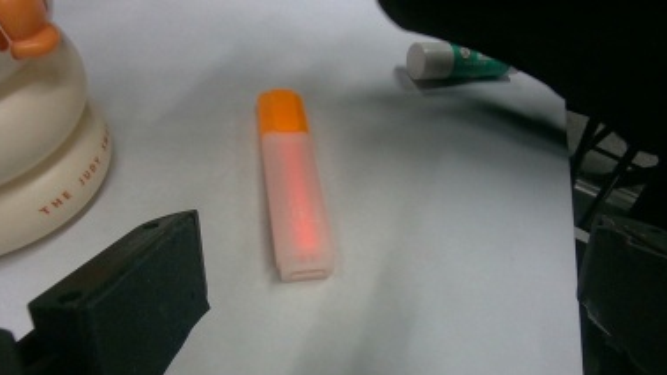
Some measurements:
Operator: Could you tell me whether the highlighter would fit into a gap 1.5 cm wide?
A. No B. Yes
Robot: A
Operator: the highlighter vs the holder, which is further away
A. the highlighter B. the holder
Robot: A
